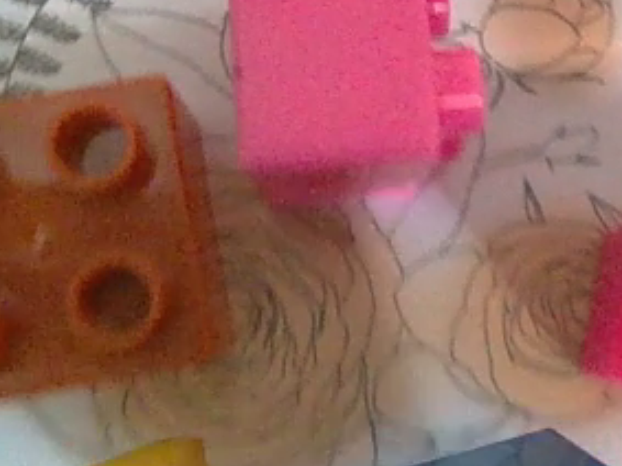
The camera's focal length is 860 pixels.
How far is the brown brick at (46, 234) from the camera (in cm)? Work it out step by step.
Real size ≈ 3.0 cm
Edges: (22, 98), (73, 388)
Apparent size = √((73 − 22)² + (388 − 98)²) = 294 px
Depth = focal length × real size / apparent size = 860 × 3.0 / 294 = 8.8 cm
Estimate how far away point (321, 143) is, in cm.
8.1
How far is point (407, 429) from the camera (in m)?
0.108
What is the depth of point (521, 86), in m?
0.116
